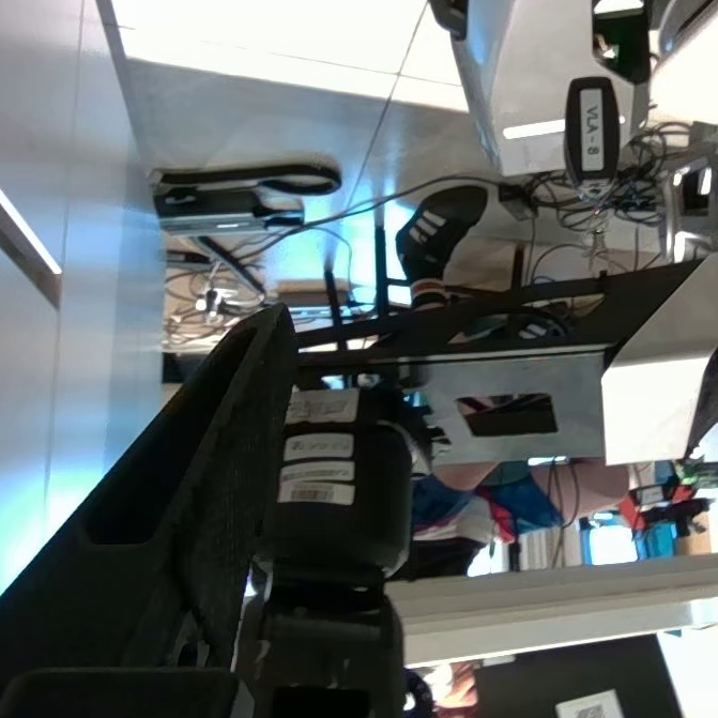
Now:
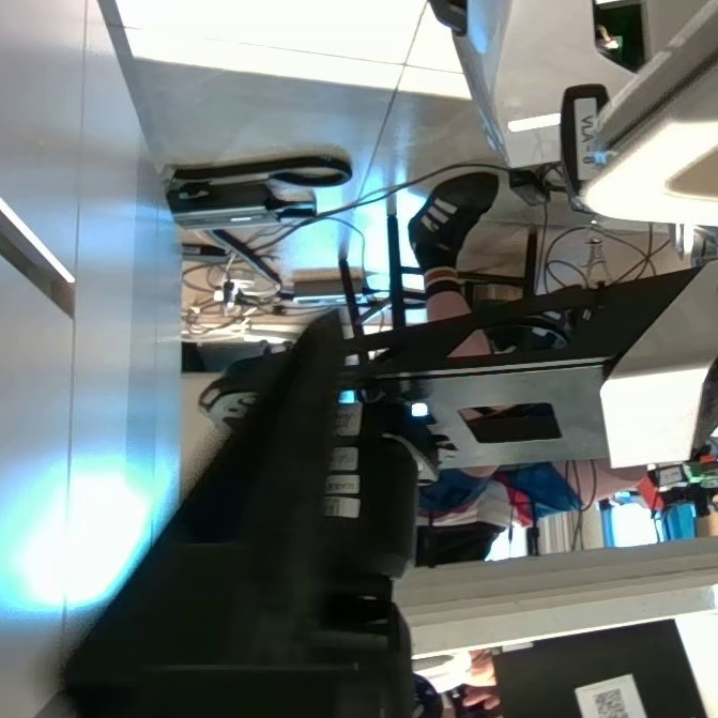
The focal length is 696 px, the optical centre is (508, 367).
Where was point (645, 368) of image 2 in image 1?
[647, 356]
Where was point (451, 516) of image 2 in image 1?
[432, 530]
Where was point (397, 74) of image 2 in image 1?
[391, 83]
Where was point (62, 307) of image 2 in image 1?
[50, 300]
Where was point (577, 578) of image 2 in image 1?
[559, 593]
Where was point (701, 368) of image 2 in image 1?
[702, 358]
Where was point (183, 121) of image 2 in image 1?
[173, 124]
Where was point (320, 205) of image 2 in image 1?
[308, 215]
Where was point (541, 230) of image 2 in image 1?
[528, 246]
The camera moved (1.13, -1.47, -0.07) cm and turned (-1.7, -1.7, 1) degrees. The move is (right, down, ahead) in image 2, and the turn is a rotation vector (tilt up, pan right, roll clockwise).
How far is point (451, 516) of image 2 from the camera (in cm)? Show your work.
Same point in image 1: (432, 530)
Lens distortion: small
Without the rotation = (432, 530) rotated by (1.7, 1.7, -1) degrees = (456, 509)
Shift in y = 509 - 516 = -7 px, too small to triangulate
Depth ~ 156.7 cm
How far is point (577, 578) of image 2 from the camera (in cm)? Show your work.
Same point in image 1: (559, 593)
Lens distortion: small
Without the rotation = (559, 593) rotated by (1.7, 1.7, -1) degrees = (583, 570)
Shift in y = 570 - 578 = -8 px, too small to triangulate
Depth ~ 121.0 cm
